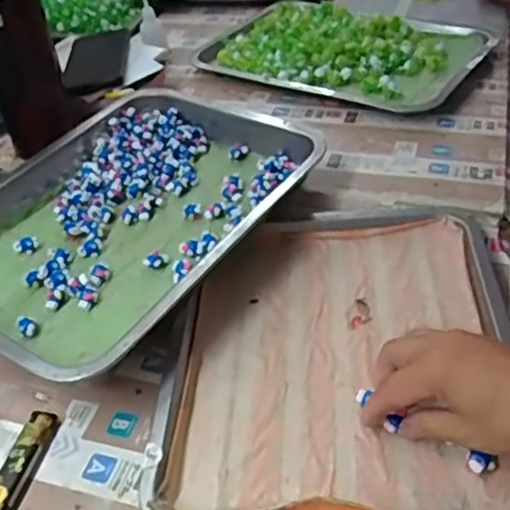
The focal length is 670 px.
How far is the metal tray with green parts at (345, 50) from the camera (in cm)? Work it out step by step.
Opposite edges: (209, 42), (456, 88)
True size ~ 31.7 cm
Size in the image = sqrt((456 - 209)**2 + (88 - 42)**2) = 251 px
Depth = focal length * true size / size in the image = 670 * 31.7 / 251 = 84.6 cm
